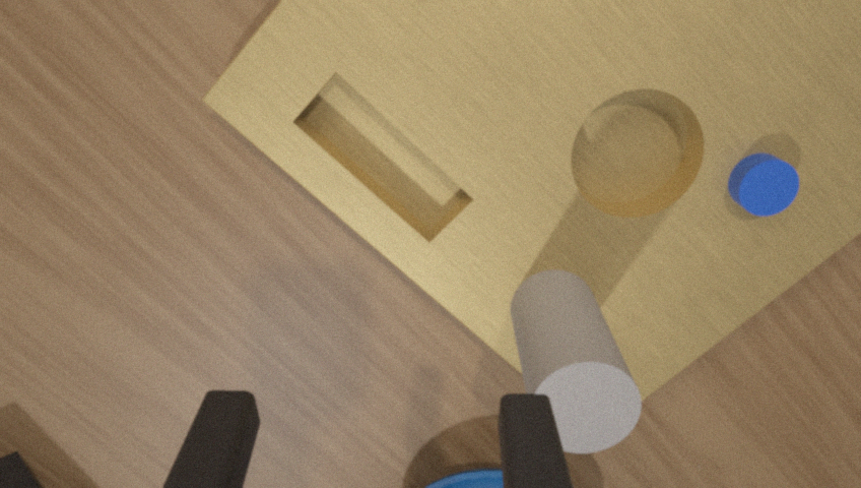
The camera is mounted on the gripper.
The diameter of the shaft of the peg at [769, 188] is 0.017 meters.
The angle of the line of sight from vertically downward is 22°.
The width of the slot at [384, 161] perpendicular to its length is 0.020 meters.
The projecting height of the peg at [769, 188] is 0.008 meters.
